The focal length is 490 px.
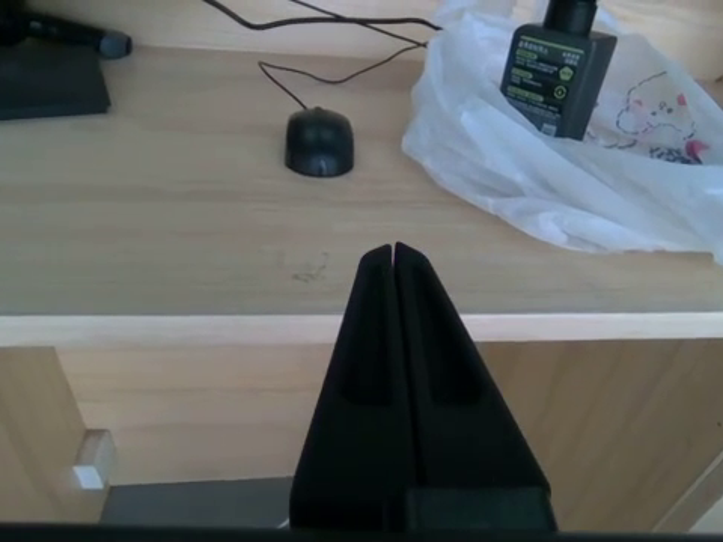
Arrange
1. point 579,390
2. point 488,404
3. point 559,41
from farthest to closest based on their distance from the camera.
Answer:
1. point 579,390
2. point 559,41
3. point 488,404

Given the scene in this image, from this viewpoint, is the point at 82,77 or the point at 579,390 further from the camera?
the point at 579,390

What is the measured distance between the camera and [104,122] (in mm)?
384

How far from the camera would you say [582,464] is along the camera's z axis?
0.542 meters

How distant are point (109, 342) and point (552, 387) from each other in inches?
19.81

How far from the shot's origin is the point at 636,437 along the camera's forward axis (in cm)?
45.7

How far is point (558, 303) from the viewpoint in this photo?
0.253m

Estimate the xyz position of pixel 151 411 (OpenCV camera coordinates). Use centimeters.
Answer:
(-38.9, 26.0, 88.3)

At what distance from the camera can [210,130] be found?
1.285 feet

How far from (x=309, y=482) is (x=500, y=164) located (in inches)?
10.78

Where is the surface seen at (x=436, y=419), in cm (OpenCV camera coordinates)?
(1.0, 2.1, 7.0)

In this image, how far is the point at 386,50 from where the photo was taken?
599 mm

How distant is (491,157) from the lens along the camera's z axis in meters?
0.307

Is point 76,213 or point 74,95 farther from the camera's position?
point 74,95

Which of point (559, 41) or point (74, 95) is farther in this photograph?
point (74, 95)

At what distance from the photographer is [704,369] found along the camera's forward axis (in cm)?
38.2

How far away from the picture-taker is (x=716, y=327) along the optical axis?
0.866 ft

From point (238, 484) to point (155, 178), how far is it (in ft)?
2.855

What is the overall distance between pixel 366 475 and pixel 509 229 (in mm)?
265

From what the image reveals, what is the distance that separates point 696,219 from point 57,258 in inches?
12.95

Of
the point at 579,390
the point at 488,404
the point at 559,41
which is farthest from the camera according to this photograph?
the point at 579,390

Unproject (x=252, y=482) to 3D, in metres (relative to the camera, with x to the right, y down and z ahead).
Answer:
(-0.234, 0.450, 1.019)

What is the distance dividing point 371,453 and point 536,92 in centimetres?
34.6
